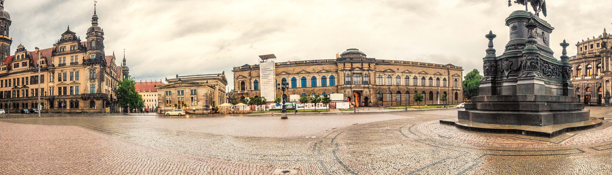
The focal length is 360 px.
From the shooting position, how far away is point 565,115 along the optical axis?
1476 cm

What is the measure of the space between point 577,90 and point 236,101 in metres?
62.5

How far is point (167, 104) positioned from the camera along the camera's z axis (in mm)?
55547

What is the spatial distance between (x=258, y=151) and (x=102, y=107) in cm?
5774

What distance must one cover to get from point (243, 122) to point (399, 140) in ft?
41.1

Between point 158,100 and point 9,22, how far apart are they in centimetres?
4151

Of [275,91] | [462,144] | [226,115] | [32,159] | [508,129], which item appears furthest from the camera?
[275,91]

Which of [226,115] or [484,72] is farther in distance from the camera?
[226,115]

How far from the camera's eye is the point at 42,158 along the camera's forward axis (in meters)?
7.90

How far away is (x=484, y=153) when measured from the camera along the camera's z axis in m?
8.61

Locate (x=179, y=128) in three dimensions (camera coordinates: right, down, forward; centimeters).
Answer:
(-619, 200, 1723)

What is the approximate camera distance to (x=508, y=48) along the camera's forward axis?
17181mm

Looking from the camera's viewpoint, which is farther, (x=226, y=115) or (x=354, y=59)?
(x=354, y=59)

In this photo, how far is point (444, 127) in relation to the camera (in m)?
15.1

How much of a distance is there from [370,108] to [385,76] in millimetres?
19477

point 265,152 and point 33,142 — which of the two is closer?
point 265,152

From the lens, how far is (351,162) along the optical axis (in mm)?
7516

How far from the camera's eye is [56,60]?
59021mm

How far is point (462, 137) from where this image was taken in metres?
11.8

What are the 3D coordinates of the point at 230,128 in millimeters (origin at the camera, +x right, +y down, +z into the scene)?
(-3708, 1958, 17271)

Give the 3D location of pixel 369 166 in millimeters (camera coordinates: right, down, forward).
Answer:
(1185, 1527, 7090)

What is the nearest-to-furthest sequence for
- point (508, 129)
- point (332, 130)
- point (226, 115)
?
point (508, 129), point (332, 130), point (226, 115)

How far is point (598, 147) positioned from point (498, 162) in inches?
156
